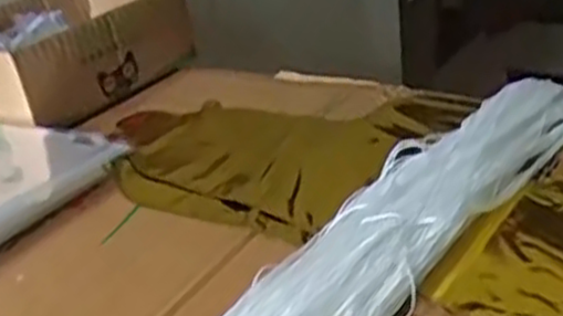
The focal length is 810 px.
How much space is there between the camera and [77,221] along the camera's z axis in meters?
0.505

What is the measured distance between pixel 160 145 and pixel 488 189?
0.247 metres

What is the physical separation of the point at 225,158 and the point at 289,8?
966 millimetres

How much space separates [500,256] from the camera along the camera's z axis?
0.412 meters

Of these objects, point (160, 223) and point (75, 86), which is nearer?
point (160, 223)

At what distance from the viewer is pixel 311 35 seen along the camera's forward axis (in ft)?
4.890

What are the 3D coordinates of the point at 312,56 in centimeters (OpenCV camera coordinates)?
(5.8, -18.8, 151.0)

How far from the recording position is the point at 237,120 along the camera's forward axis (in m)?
0.595

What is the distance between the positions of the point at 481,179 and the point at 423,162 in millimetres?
34

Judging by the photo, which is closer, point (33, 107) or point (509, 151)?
point (509, 151)

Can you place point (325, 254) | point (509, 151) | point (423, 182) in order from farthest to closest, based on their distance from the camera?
point (509, 151) > point (423, 182) > point (325, 254)

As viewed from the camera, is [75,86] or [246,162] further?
[75,86]

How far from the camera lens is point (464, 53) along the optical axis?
192.4 cm

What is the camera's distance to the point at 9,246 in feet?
1.610

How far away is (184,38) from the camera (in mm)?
713

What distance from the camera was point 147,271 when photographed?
0.443 m

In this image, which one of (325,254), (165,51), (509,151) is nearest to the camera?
(325,254)

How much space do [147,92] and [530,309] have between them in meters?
0.420

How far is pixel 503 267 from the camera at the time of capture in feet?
1.333

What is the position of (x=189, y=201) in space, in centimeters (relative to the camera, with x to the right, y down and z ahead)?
(-5.7, 2.7, 50.6)

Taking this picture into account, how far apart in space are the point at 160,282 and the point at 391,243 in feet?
0.410

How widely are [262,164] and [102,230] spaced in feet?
0.365

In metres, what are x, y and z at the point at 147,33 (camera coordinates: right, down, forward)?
(-0.113, -0.105, 0.696)
